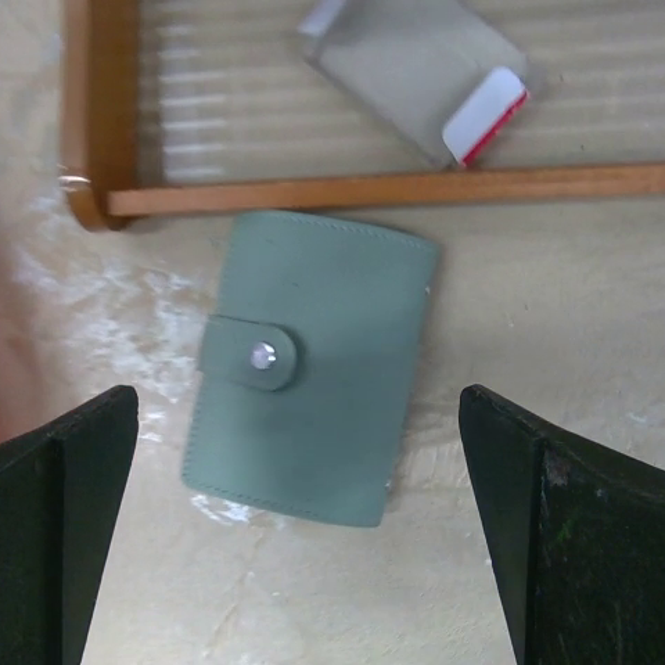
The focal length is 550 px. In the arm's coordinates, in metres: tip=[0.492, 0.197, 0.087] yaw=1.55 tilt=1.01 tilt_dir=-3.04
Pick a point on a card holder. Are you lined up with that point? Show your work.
Card holder: pixel (315, 367)
Spot straight below the gripper: (321, 397)
Offset right in the image ≈ -0.002 m
Offset up in the image ≈ 0.011 m
Image right, in the arm's axes = (cos(yaw), sin(yaw)) = (cos(1.55), sin(1.55)) = (0.021, 1.000)
Image up, in the arm's axes = (-sin(yaw), cos(yaw)) = (-1.000, 0.021)
Move = offset right × image right + offset up × image up = -0.002 × (0.021, 1.000) + 0.011 × (-1.000, 0.021) = (-0.011, -0.002) m
Goal = tip + move = (0.492, 0.197) + (-0.011, -0.002) = (0.481, 0.195) m
Distance to move = √((-0.011)² + (-0.002)²) = 0.011 m
Lined up (within 0.02 m)? 0.011 < 0.02, so yes
